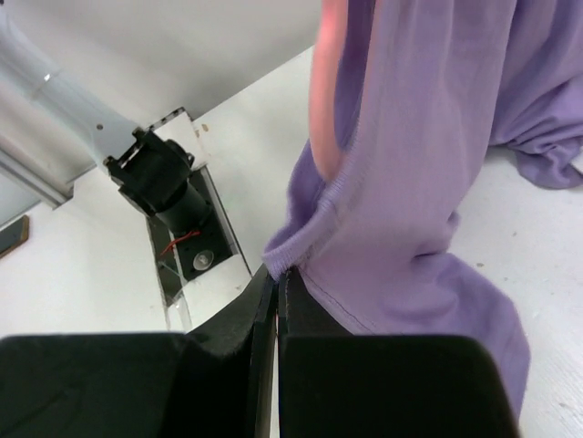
Compute the depth of the spot at (52, 288) in camera coordinates. A rough figure will do. Say it as you would aloud.
Answer: Fifty-six centimetres
Compare the depth of the spot at (538, 73) and the spot at (11, 258); which is closer to the camera?
Answer: The spot at (538, 73)
What's the camera depth reading for the spot at (214, 336)? A rough figure will do. Say it as you would aloud.
Answer: Seven centimetres
depth of the spot at (80, 136)
A rough figure will do. Say it as you would aloud.
Answer: Thirty-nine centimetres
Could you estimate how far the spot at (274, 36) is from the camera? A rough figure will do. Say it as you would aloud.
Answer: Seventy-one centimetres
